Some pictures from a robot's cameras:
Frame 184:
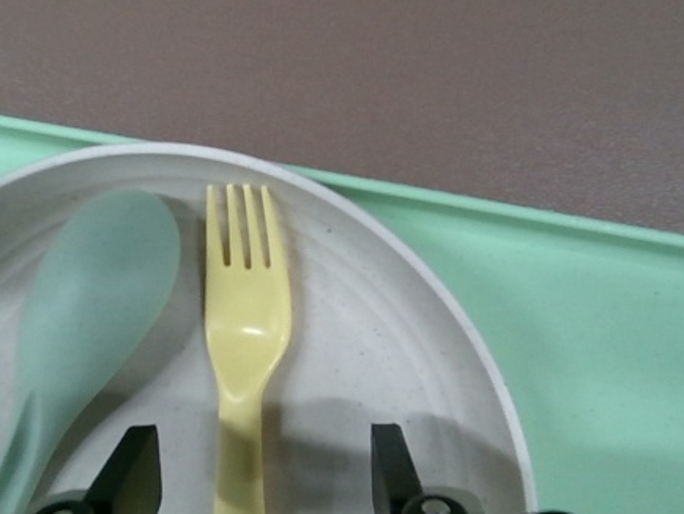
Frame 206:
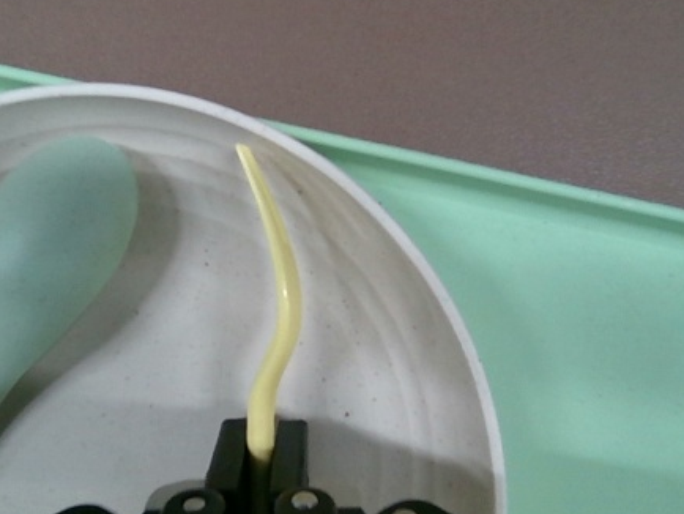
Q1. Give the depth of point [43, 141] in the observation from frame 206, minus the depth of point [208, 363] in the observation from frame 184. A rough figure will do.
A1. -0.03 m

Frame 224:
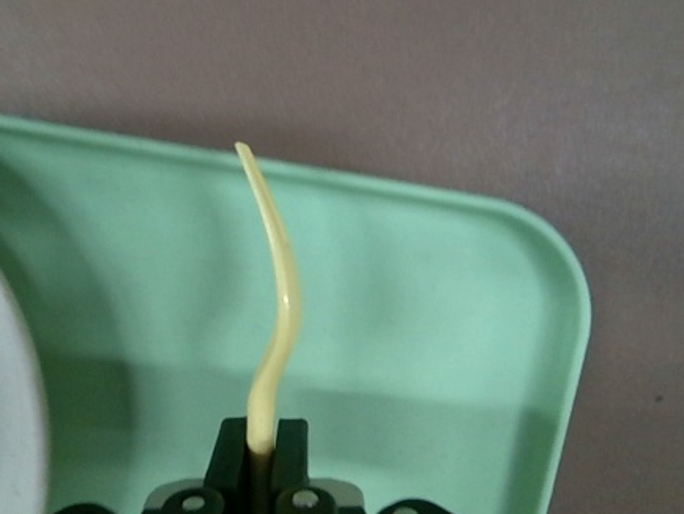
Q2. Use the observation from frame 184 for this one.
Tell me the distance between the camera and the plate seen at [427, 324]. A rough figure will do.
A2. 0.16 m

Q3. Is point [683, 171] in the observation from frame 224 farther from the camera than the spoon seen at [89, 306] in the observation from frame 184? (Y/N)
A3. Y

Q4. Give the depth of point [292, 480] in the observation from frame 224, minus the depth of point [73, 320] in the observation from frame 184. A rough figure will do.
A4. -0.02 m

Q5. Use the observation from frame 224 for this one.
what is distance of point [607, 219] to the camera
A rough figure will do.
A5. 0.18 m

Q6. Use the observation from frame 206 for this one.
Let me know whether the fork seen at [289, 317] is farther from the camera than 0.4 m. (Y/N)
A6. N

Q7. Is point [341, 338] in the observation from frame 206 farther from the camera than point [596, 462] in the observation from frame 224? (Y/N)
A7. N

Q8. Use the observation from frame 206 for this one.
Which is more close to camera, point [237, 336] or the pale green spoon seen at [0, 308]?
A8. the pale green spoon seen at [0, 308]

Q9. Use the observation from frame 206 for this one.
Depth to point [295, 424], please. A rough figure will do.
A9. 0.16 m

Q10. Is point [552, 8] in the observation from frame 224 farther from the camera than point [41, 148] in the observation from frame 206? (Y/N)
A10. Y

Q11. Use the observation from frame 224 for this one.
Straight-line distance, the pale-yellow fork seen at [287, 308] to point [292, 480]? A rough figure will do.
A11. 0.05 m

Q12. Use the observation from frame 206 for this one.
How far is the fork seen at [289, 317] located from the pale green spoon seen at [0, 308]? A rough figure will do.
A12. 0.07 m

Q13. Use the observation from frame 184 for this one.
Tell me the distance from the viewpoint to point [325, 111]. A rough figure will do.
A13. 0.18 m

